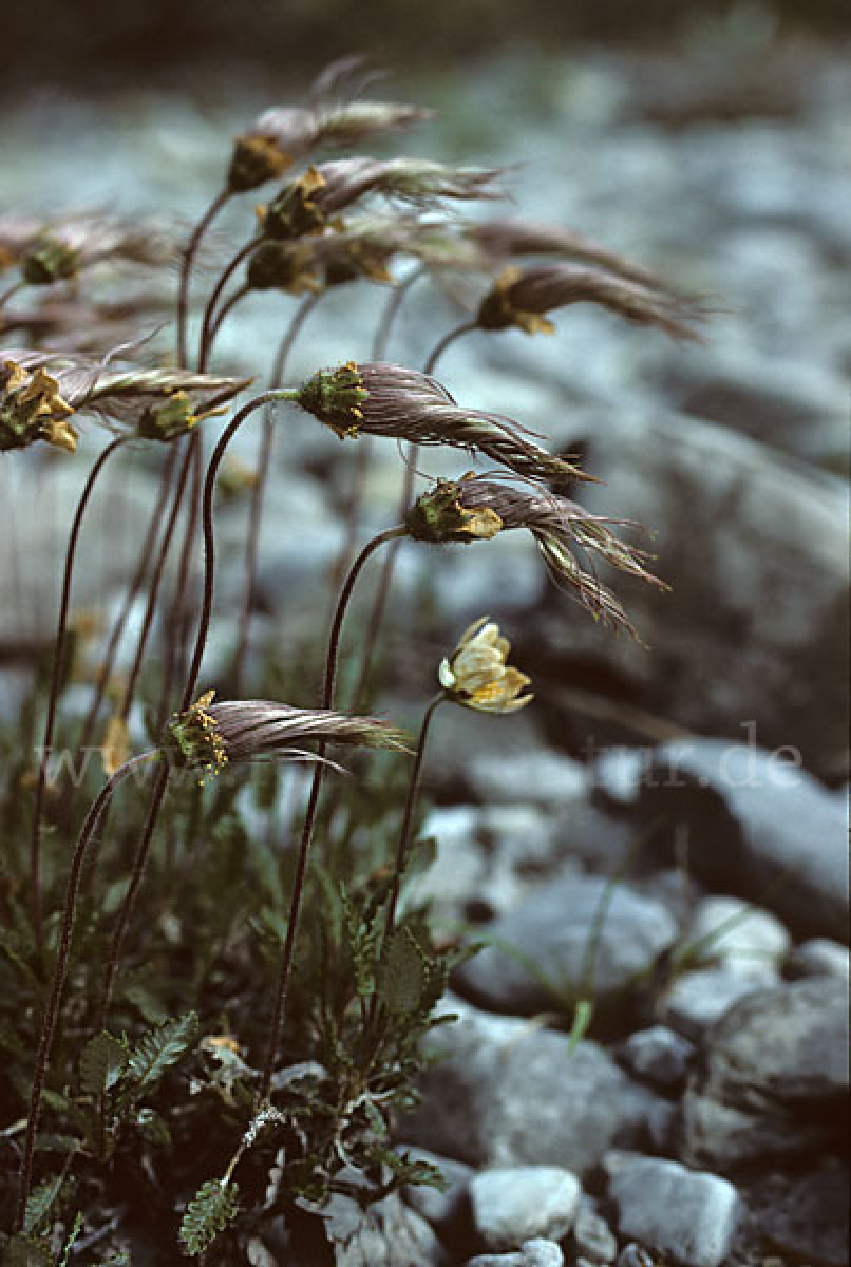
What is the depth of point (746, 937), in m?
0.674
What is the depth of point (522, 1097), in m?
0.613
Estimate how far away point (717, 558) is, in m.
0.762
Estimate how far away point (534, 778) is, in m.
0.760
